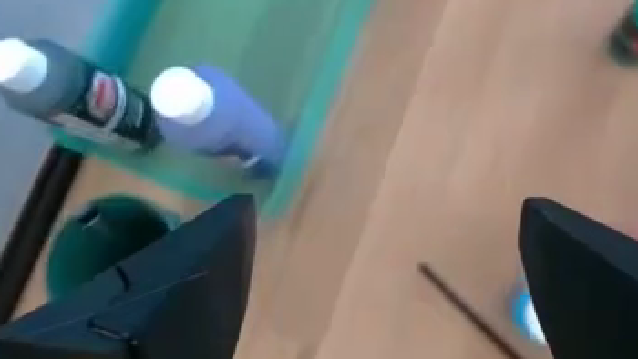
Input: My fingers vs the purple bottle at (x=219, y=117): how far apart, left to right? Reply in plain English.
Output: Something like 7.4 centimeters to the left.
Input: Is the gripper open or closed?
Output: It's open.
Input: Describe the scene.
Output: A gripper with dark jaws is over a wooden surface, in a blurry view. Two bottles with white caps, one purple and one dark, are at a green tray in the upper left, with a dark green round container below. A thin dark stick and a blue and white object are near the right jaw, and part of a dark green object shows in the top right corner.
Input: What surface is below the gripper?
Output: A light brown wooden surface.
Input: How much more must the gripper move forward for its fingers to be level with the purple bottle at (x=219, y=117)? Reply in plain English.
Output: 21.4 centimeters.
